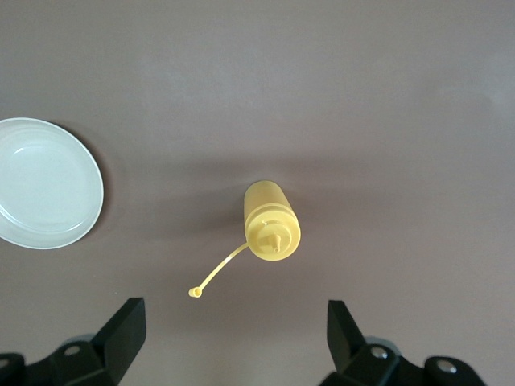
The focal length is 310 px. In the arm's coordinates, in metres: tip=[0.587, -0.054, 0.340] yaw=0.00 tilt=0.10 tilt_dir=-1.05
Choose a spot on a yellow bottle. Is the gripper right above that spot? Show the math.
Yellow bottle: at (272, 228)
Going straight down, the gripper lands at: (239, 187)
Offset right in the image ≈ 0.036 m
Offset up in the image ≈ -0.014 m
Image right, in the arm's axes = (cos(yaw), sin(yaw)) = (cos(0.00), sin(0.00)) = (1.000, 0.000)
Image up, in the arm's axes = (-sin(yaw), cos(yaw)) = (0.000, 1.000)
Move = offset right · image right + offset up · image up = 0.036 · (1.000, 0.000) + (-0.014) · (0.000, 1.000) = (0.036, -0.014) m
Target = tip + move = (0.587, -0.054) + (0.036, -0.014) = (0.623, -0.068) m
Length of the move = √(0.036² + (-0.014)²) = 0.039 m
Lined up (within 0.02 m)? 0.039 ≥ 0.02, so no
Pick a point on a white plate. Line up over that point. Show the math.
White plate: at (51, 178)
Going straight down, the gripper lands at: (239, 187)
Offset right in the image ≈ -0.288 m
Offset up in the image ≈ 0.023 m
Image right, in the arm's axes = (cos(yaw), sin(yaw)) = (cos(0.00), sin(0.00)) = (1.000, 0.000)
Image up, in the arm's axes = (-sin(yaw), cos(yaw)) = (0.000, 1.000)
Move = offset right · image right + offset up · image up = -0.288 · (1.000, 0.000) + 0.023 · (0.000, 1.000) = (-0.288, 0.023) m
Target = tip + move = (0.587, -0.054) + (-0.288, 0.023) = (0.299, -0.031) m
Length of the move = √((-0.288)² + 0.023²) = 0.289 m
Already lined up (within 0.02 m)? 0.289 ≥ 0.02, so no
